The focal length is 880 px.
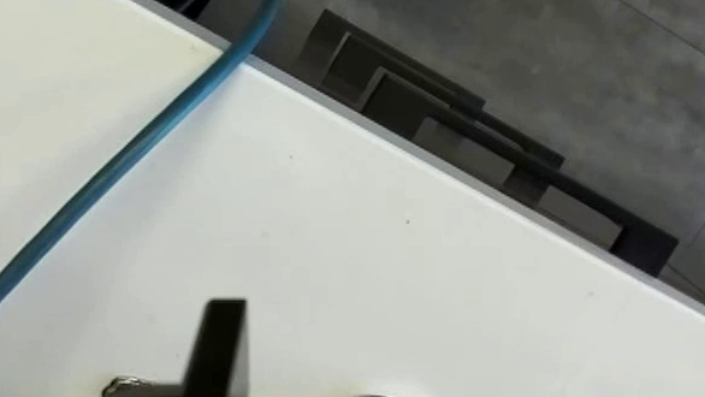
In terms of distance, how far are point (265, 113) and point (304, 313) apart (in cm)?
9.9

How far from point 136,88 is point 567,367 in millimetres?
250

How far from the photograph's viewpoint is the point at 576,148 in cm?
133.8

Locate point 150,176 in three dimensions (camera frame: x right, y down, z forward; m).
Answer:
(-0.093, -0.010, 0.403)

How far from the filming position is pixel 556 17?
4.200 ft

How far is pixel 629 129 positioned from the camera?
1.333 metres

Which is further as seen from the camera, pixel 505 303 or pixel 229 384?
pixel 505 303

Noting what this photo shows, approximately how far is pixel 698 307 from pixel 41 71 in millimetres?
335

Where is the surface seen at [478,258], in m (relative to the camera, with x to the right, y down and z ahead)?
(0.060, 0.029, 0.425)

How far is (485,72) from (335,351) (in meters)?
0.921

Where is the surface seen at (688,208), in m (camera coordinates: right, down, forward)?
(0.512, 0.017, 1.374)

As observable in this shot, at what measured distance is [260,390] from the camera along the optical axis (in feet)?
1.432

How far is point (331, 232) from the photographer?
1.365ft

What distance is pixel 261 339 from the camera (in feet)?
1.407

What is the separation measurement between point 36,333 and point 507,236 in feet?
0.759

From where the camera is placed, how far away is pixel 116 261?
0.413m

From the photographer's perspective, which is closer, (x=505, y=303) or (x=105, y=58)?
(x=105, y=58)

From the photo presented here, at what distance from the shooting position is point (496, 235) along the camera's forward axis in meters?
0.423

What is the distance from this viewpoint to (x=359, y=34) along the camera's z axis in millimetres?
1028

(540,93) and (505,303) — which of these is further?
(540,93)

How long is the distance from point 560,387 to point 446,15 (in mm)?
891

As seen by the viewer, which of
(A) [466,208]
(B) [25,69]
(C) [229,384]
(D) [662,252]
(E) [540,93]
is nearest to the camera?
(C) [229,384]

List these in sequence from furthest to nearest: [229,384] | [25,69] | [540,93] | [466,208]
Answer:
[540,93], [466,208], [25,69], [229,384]
